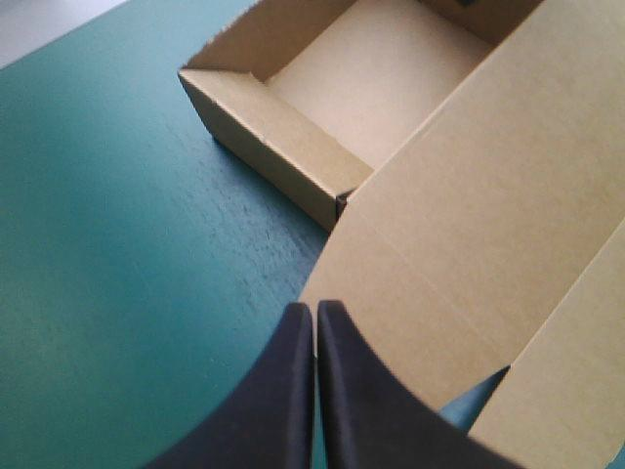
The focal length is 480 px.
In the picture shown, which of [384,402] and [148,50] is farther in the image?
[148,50]

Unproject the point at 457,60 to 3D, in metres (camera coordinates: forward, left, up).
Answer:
(0.527, -0.161, 0.163)

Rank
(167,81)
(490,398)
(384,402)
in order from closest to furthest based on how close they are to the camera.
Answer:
(384,402) < (490,398) < (167,81)

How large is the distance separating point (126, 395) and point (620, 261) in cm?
43.6

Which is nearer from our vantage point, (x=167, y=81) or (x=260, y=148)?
(x=260, y=148)

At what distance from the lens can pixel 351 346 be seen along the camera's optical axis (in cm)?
9.3

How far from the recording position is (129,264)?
1.532 ft

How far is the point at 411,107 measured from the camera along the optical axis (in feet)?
1.668

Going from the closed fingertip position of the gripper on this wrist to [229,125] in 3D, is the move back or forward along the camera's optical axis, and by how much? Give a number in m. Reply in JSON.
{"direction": "forward", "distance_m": 0.302}

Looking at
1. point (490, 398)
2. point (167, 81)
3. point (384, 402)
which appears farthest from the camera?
point (167, 81)

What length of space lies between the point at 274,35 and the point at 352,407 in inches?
18.57

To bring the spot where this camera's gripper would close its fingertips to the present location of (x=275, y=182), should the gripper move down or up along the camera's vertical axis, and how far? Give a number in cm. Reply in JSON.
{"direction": "up", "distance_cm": 5.9}

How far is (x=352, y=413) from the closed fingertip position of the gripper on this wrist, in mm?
49

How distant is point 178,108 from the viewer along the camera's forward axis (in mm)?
538

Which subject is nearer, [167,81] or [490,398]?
[490,398]

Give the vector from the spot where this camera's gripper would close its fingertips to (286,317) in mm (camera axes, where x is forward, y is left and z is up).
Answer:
(-13, 7, 8)

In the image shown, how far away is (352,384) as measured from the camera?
8.0cm

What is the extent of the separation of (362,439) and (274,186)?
1.403ft

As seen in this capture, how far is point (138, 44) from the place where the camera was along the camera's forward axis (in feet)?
1.909

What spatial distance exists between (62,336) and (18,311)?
0.055m

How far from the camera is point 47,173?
51.9cm

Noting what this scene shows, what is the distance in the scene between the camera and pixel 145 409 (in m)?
0.410

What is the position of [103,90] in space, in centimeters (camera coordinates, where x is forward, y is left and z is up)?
(55.8, 23.6, 13.8)

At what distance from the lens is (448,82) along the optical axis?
0.517 meters

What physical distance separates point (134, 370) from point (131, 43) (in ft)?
1.248

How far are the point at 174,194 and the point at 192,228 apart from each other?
0.044m

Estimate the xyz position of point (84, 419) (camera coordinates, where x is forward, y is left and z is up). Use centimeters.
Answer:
(41.2, 18.9, -17.7)
